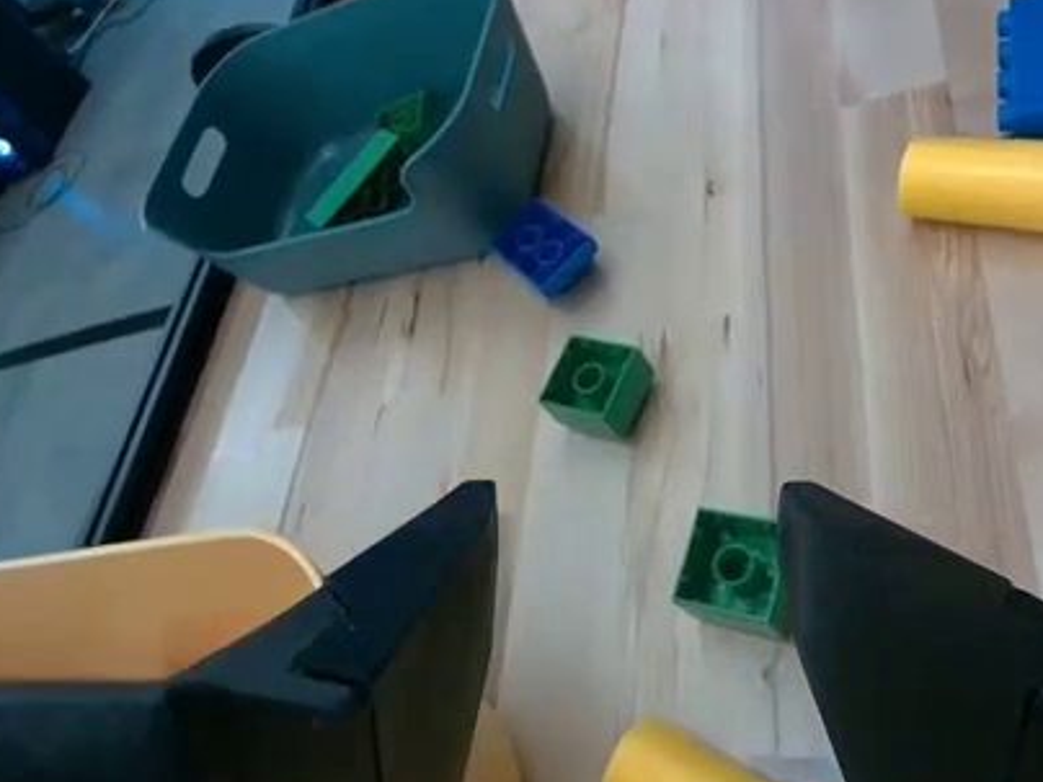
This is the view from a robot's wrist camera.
Rotate this image 180 degrees: would the blue block at column 1033, row 24 then appear lower than the yellow cylinder at column 987, row 184? yes
If the robot shifts sideways to the camera's left, does it go toward or away from the yellow cylinder at column 987, row 184? away from
If you widened the canvas to add room next to the green square block at column 597, row 385 on the side away from the blue block at column 1033, row 24, which edge would you extend, left or right? left
Moving the green square block at column 597, row 385 only sideways to close the gap with the blue block at column 1033, row 24, does it go left or right? right
Suppose the robot wants the yellow cylinder at column 987, row 184 to leave its view as fast as possible. Should it rotate the camera right or left? left
